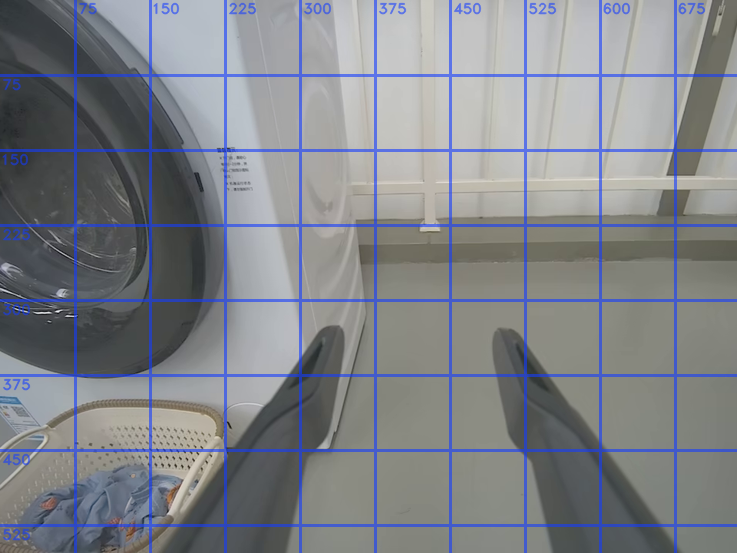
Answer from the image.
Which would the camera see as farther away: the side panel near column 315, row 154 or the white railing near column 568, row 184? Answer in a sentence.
That's the white railing.
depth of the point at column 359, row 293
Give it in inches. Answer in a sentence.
I'd say 34.8 inches.
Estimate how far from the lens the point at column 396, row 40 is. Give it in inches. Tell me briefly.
Somewhere near 42.6 inches.
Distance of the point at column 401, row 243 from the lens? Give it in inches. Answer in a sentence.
I'd estimate 48.7 inches.
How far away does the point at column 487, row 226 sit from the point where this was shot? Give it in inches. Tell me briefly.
51.1 inches.
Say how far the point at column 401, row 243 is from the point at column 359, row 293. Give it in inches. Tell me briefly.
~15.9 inches
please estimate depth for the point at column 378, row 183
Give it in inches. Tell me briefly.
48.9 inches, roughly.
